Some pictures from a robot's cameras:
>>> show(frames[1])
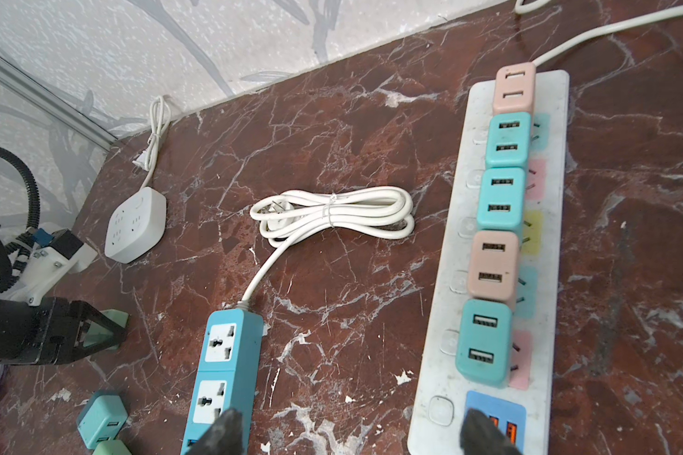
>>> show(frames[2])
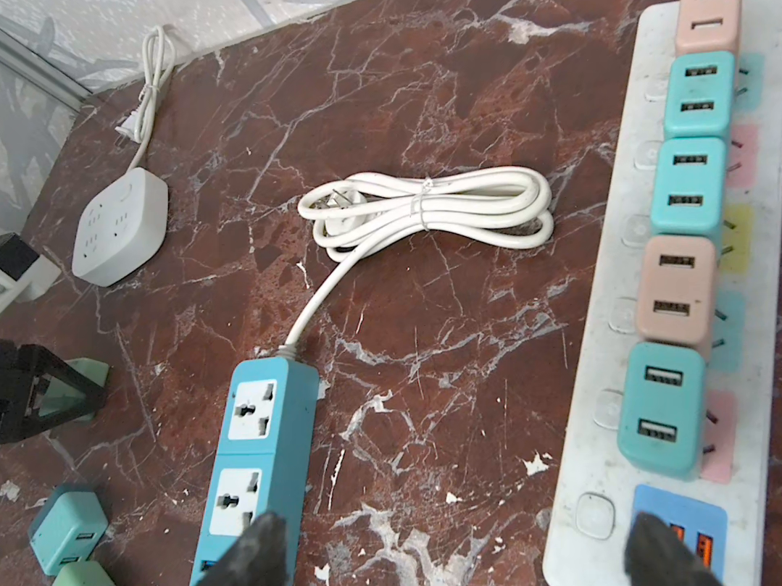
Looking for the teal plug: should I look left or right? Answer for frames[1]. right
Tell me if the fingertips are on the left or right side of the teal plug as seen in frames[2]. left
